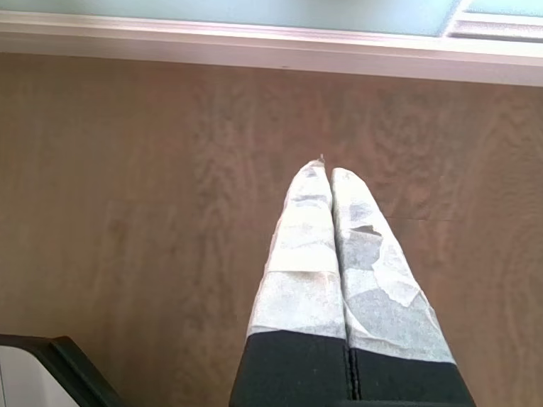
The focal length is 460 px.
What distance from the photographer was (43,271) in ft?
2.197

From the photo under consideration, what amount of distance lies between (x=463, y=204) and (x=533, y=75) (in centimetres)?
22.8

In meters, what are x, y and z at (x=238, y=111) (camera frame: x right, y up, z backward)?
(-0.050, 0.142, -0.712)

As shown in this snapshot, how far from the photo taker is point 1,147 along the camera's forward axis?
708 millimetres

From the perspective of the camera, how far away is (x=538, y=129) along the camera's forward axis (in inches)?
27.10

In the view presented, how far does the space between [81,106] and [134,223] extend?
207mm

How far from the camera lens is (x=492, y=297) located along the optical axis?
2.120 feet

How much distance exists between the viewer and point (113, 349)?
64.5 cm

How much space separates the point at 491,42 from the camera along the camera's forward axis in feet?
2.102

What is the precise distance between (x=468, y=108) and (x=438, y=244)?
220mm

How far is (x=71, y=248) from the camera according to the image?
0.676 m

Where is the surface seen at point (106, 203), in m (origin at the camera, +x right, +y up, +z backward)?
(-0.245, 0.001, -0.688)

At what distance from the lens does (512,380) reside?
2.043 ft

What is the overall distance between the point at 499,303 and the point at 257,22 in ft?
1.736

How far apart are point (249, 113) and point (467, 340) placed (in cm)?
46.2

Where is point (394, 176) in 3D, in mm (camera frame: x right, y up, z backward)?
(185, 40, -684)

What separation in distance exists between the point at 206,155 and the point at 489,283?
45.8 centimetres

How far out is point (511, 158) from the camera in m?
0.682
